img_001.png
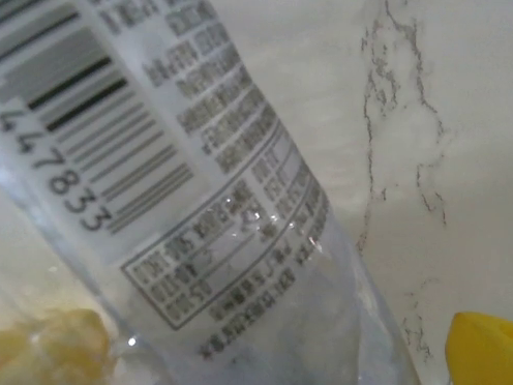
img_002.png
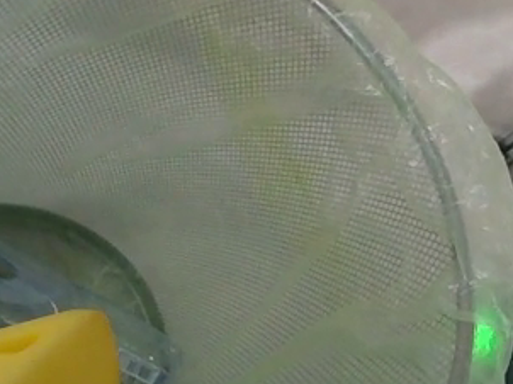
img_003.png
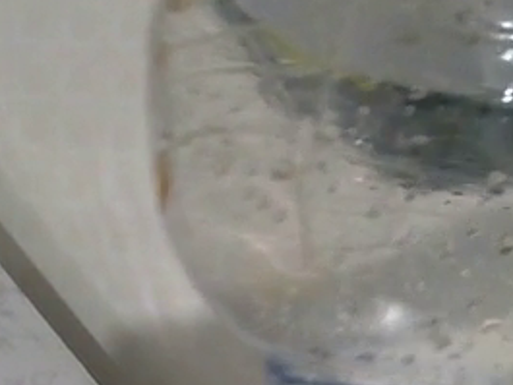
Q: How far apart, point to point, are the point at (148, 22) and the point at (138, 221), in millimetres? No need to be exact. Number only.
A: 180
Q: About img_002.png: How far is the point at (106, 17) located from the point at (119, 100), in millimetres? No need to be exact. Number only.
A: 65
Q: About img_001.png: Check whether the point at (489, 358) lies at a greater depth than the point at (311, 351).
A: No.
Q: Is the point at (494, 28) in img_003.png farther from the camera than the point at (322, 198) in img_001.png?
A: No.
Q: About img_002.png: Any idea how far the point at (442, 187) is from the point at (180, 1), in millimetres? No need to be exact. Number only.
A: 151
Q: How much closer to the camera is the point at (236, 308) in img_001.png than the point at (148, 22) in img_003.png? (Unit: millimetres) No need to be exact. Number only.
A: 584
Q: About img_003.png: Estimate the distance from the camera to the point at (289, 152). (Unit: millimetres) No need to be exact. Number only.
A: 73
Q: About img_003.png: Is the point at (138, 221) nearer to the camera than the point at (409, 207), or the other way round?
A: point at (409, 207)
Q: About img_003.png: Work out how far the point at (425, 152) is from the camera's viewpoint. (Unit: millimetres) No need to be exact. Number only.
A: 71
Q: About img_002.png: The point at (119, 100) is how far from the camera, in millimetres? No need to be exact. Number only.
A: 380
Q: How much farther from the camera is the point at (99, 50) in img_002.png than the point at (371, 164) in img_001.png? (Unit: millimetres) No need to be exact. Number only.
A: 247
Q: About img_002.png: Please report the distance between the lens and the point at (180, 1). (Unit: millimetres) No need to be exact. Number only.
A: 318
